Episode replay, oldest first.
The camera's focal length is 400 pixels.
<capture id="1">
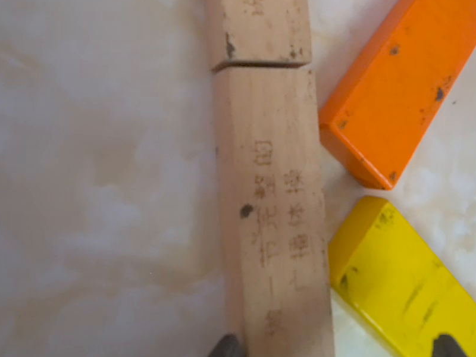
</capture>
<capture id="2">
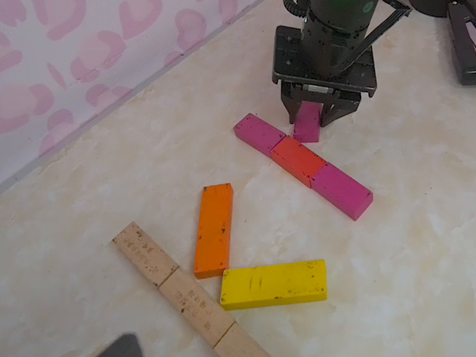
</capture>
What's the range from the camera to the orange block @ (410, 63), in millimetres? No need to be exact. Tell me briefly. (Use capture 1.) It's 114 millimeters away.
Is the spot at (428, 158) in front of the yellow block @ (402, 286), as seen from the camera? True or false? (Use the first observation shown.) false
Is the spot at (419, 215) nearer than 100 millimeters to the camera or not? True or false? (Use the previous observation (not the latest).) false
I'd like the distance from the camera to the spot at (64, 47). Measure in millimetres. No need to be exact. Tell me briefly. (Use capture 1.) The camera is 102 millimeters from the spot at (64, 47).
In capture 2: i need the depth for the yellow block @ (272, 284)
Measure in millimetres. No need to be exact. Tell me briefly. Approximately 359 millimeters.
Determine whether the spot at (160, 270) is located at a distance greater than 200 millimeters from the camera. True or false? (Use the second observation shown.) true
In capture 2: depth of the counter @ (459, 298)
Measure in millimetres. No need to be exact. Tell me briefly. Approximately 314 millimeters.
